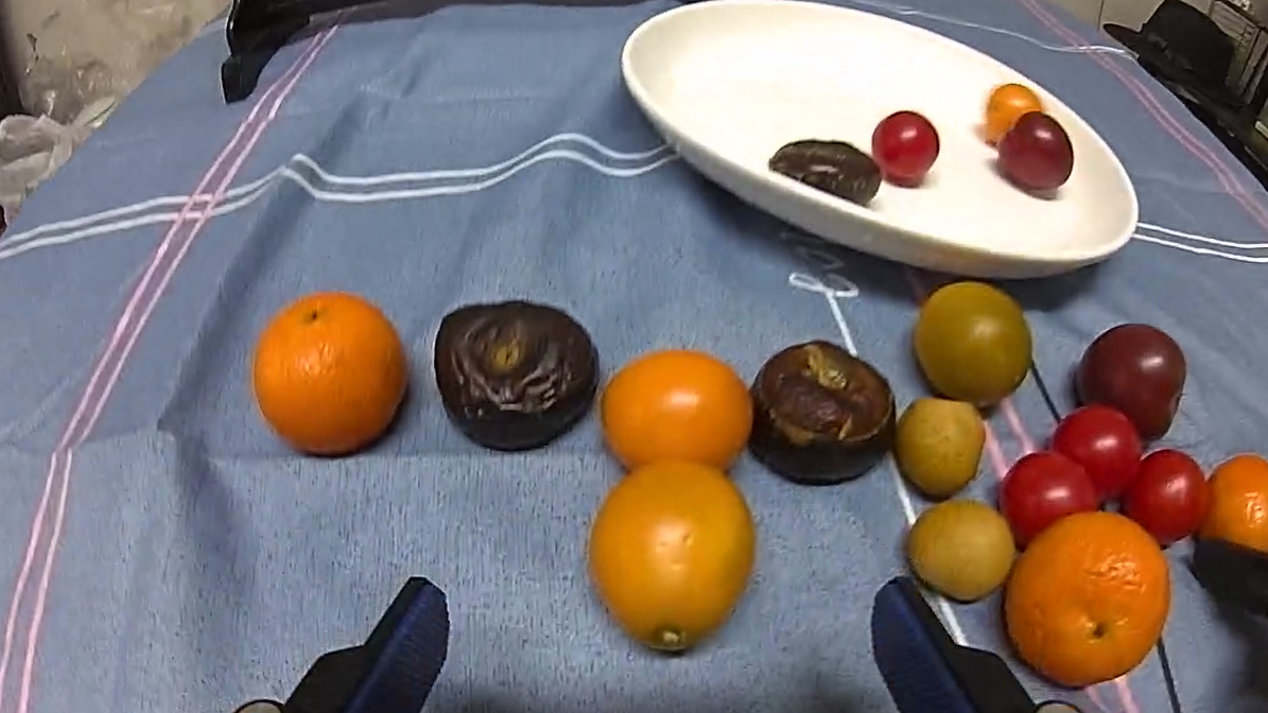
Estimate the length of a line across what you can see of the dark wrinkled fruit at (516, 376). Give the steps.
Real size ≈ 4.2 cm
Edges: (516, 301), (516, 449)
Size in pixels = 449 - 301 = 148 px
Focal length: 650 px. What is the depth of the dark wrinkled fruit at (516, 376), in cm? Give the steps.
Depth = focal length * real size / size in pixels = 650 * 4.2 / 148 = 18.4 cm
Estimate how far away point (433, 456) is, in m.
0.17
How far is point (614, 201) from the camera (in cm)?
24.0
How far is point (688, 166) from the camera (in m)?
0.25
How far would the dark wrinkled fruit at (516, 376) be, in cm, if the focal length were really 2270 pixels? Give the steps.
Depth = focal length * real size / size in pixels = 2270 * 4.2 / 148 = 64.4 cm
